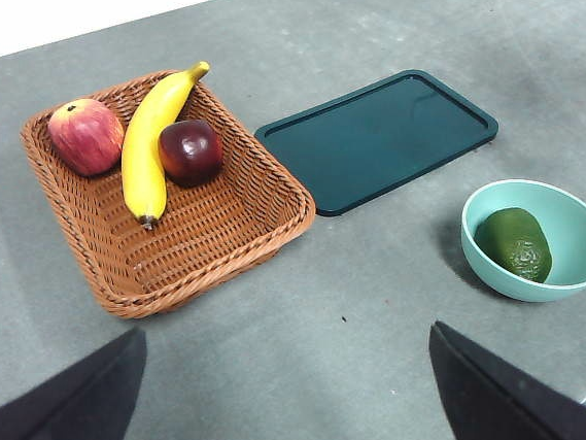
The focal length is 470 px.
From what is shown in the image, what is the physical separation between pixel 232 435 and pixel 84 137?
1.030 ft

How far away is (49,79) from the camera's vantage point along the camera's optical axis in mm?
660

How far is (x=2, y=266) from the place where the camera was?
449mm

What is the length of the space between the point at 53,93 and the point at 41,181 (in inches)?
10.36

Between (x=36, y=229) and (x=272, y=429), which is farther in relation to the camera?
(x=36, y=229)

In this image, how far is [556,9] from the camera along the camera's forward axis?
30.84 inches

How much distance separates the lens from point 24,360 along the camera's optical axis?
386 mm

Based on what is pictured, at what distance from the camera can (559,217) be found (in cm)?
44.3

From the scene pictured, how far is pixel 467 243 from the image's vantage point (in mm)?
420

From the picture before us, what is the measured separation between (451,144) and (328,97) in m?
0.17

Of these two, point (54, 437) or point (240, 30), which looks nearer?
point (54, 437)

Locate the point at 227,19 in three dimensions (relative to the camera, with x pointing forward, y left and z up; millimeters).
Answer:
(775, 108, 330)

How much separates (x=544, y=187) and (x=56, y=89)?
614mm

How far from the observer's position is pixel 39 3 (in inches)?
27.23

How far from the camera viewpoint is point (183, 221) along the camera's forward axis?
47.1 centimetres

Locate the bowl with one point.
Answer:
(580, 257)

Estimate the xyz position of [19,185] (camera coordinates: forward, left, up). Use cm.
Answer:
(52.1, 30.4, 3.8)

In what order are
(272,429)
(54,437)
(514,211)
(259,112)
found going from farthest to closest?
(259,112) > (514,211) > (272,429) > (54,437)
